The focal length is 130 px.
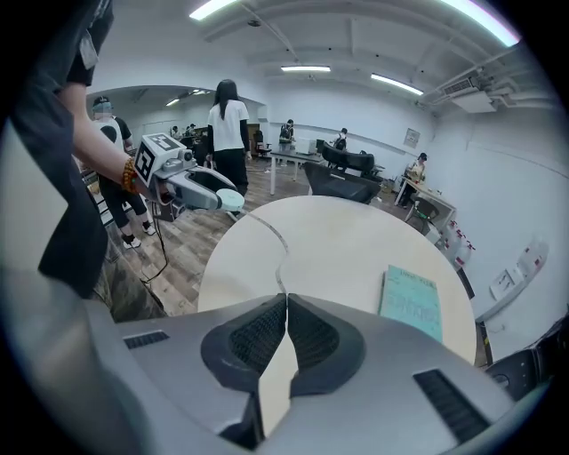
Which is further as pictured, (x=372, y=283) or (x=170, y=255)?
(x=170, y=255)

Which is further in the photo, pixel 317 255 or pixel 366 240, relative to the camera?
pixel 366 240

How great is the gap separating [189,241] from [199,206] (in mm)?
1514

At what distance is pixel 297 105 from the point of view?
3501 mm

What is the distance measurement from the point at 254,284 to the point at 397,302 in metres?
0.338

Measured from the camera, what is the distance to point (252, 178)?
3.105 m

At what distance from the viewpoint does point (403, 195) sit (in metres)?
2.803

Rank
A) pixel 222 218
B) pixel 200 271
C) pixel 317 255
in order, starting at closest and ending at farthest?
1. pixel 317 255
2. pixel 200 271
3. pixel 222 218

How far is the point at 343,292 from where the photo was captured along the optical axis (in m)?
0.300

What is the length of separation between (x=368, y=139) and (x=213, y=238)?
4.821 metres

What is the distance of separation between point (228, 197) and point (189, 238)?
1.553 metres

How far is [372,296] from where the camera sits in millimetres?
291

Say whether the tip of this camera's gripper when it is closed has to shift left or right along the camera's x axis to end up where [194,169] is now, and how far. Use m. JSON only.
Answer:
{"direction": "left", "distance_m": 0.177}

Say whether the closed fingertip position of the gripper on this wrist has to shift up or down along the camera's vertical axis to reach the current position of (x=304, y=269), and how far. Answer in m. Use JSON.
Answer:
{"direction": "down", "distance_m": 0.055}

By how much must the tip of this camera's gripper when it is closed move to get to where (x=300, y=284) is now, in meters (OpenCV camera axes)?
(0.040, 0.082, 0.206)

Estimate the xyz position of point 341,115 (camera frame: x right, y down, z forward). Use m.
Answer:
(1.675, -3.486, 3.240)

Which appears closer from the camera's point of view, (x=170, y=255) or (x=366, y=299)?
(x=366, y=299)

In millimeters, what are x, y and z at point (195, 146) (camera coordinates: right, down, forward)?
(-1467, -1330, 1701)

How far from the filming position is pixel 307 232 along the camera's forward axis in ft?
1.573

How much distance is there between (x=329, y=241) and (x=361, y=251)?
117mm

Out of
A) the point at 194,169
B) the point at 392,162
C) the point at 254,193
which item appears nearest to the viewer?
the point at 194,169

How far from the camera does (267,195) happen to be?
2443 mm

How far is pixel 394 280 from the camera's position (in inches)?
11.26

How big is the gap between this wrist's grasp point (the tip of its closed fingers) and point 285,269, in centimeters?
24.4

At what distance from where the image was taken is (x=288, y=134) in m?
3.476

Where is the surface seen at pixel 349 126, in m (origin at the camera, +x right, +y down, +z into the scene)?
(1.931, -3.176, 3.340)

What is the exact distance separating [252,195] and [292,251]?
216.3cm
